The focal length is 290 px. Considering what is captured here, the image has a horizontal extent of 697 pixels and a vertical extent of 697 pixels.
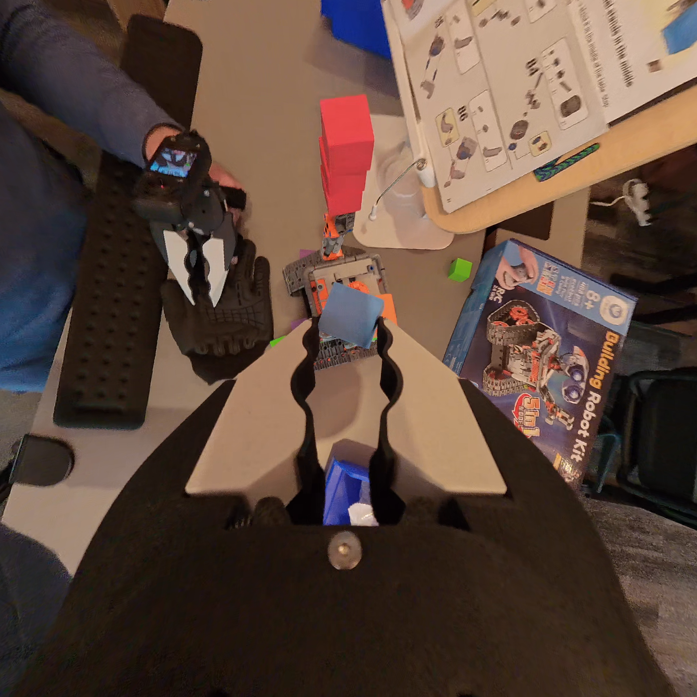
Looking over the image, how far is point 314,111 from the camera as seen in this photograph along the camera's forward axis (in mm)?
476

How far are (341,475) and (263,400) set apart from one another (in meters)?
0.375

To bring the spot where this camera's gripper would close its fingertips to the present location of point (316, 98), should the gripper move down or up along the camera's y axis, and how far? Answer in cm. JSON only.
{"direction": "up", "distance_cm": 39.4}

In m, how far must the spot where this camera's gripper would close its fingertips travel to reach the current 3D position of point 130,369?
0.381

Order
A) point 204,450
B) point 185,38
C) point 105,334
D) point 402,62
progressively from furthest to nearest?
point 185,38, point 105,334, point 402,62, point 204,450

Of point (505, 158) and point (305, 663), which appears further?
point (505, 158)

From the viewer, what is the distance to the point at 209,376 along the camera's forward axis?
396 millimetres

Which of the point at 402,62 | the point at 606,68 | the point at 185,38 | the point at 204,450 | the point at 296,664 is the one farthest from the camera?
the point at 185,38

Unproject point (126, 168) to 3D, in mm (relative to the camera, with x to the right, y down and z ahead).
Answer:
(-310, -251, 409)

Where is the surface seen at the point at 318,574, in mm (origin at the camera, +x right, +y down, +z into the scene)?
(-5, 36, 47)

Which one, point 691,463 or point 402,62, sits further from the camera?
point 691,463

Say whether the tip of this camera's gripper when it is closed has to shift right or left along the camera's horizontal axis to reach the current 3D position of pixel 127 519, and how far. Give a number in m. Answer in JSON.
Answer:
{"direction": "left", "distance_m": 0.044}

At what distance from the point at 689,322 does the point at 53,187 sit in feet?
9.252

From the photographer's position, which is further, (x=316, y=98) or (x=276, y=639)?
(x=316, y=98)

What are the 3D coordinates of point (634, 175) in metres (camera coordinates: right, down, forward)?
(1.792, -1.088, 1.836)

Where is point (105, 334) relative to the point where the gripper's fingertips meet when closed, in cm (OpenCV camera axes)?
(-32.3, -0.4, 23.6)

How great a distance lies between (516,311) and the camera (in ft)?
1.381

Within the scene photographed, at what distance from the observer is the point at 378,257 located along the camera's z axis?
34.7cm

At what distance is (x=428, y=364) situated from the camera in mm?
100

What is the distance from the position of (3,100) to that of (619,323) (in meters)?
2.252

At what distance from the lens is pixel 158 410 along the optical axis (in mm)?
410

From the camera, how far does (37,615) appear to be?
0.522 ft

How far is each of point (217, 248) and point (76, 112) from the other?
226mm

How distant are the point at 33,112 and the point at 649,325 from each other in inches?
131.52

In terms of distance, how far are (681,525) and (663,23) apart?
8.260ft

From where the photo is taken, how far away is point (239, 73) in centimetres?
46.6

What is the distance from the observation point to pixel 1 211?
0.294 meters
